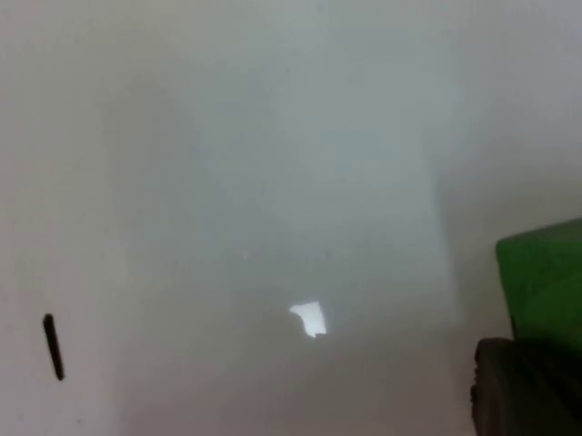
Looking at this photo, what's the depth of the point at x=222, y=106? Looking through the camera, the point at x=222, y=106 is about 12 cm away.
Looking at this photo, what's the depth of the point at x=181, y=133? Looking through the camera, the point at x=181, y=133 is about 12 cm away.
Looking at this photo, what's the depth of the point at x=380, y=85? Looking through the camera, the point at x=380, y=85 is about 13 cm away.
Looking at this photo, what's the depth of the point at x=441, y=59? Looking through the camera, the point at x=441, y=59 is about 14 cm away.
Looking at this photo, what's the depth of the point at x=65, y=173? Looking through the camera, the point at x=65, y=173 is about 11 cm away.
Looking at this photo, what's the depth of the point at x=526, y=213? Looking through the camera, the point at x=526, y=213 is about 14 cm away.
Give me the range from the camera to the point at x=103, y=363. The point at x=103, y=363 is at a depth of 11 cm.
